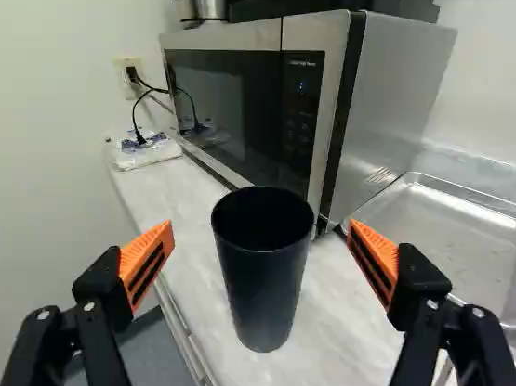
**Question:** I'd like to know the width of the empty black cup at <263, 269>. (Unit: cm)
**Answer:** about 6.8cm

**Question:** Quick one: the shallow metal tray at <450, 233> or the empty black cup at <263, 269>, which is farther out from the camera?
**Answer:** the shallow metal tray

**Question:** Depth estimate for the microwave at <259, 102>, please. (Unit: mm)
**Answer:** about 326mm

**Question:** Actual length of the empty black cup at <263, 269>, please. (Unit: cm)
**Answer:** about 17.8cm

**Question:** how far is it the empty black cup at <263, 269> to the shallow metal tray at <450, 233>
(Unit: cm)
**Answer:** about 41.6cm

